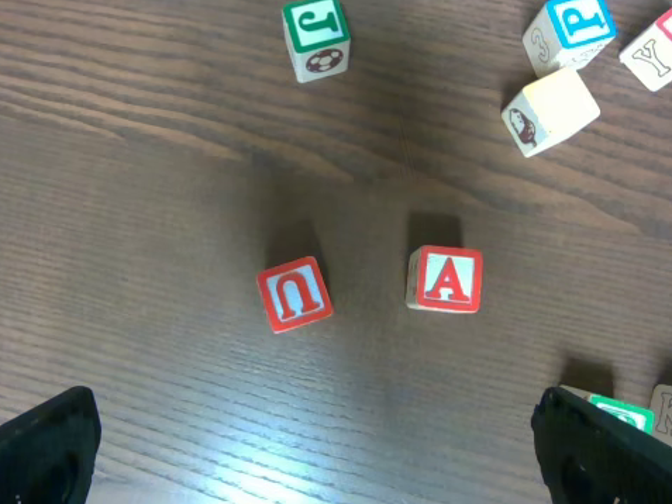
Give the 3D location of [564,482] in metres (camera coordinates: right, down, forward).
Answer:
(0.041, 0.042, 0.084)

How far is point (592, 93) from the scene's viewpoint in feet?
0.885

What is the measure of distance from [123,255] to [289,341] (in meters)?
0.104

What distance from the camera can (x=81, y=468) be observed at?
0.287 feet

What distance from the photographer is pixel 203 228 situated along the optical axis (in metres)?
0.251

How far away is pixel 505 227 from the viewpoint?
0.257m

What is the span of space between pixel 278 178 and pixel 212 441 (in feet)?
0.478

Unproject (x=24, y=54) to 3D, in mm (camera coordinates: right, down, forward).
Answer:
(-186, -118, 261)

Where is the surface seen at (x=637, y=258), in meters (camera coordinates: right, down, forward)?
(0.164, 0.003, 0.257)

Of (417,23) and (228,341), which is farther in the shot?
(417,23)

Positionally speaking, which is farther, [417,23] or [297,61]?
[417,23]

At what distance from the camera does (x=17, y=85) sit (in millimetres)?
259

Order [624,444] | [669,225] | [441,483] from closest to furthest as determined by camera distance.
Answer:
[624,444] → [441,483] → [669,225]

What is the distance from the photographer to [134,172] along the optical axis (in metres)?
0.254

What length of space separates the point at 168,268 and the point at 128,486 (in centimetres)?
11.5

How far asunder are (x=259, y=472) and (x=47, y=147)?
217 millimetres

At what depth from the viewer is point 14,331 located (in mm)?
239

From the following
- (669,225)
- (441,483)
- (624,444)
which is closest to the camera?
(624,444)

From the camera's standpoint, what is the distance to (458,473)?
0.238 meters

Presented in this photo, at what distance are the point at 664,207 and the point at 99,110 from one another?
325 mm

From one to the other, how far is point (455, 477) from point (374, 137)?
18.7 centimetres

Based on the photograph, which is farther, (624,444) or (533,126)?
(533,126)

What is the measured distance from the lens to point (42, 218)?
24.8 centimetres
